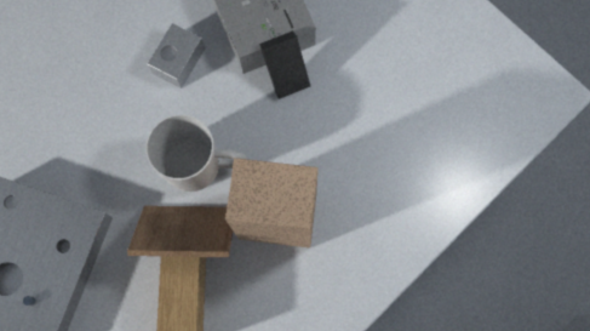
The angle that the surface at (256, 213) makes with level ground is 0°.
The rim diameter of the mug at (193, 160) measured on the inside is 7.1 cm.
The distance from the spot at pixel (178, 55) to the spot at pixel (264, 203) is 26.1 cm.
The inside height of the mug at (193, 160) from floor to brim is 8.2 cm.
